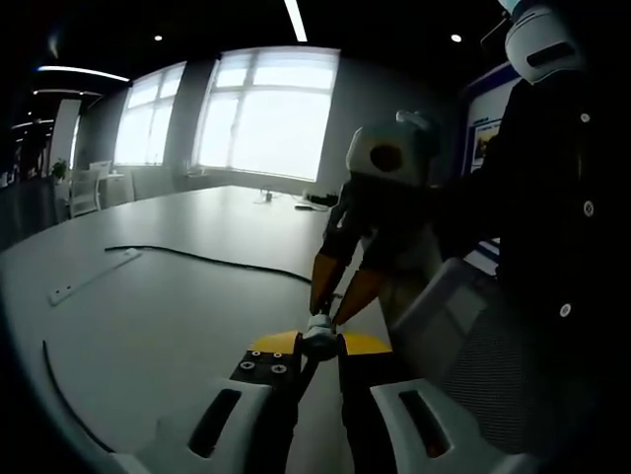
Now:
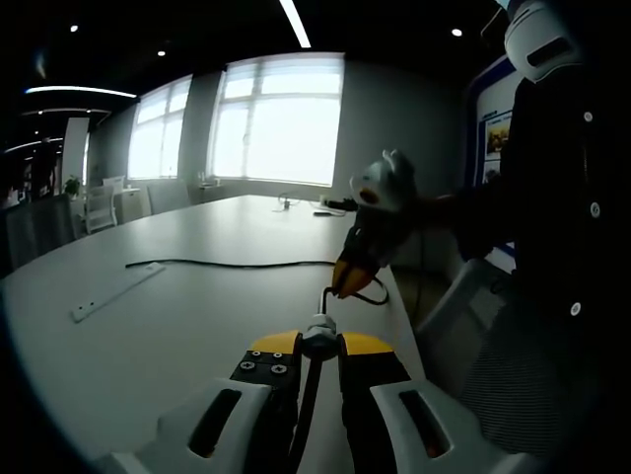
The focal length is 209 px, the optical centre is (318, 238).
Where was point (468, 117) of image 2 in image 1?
[460, 121]
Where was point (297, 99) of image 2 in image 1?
[288, 92]
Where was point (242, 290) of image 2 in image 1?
[217, 281]
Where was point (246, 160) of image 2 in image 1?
[233, 151]
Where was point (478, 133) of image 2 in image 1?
[468, 138]
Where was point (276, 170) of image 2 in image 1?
[261, 162]
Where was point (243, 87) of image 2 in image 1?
[235, 77]
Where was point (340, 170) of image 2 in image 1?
[325, 165]
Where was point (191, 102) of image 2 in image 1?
[183, 89]
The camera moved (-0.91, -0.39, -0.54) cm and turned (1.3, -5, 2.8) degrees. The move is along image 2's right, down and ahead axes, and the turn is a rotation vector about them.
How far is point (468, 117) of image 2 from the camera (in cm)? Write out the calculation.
Same point in image 1: (460, 121)
Lens distortion: too large to triangulate
Estimated depth: about 170.0 cm
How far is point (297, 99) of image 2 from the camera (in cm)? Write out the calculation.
Same point in image 1: (288, 92)
Lens distortion: too large to triangulate
Estimated depth: about 217.0 cm
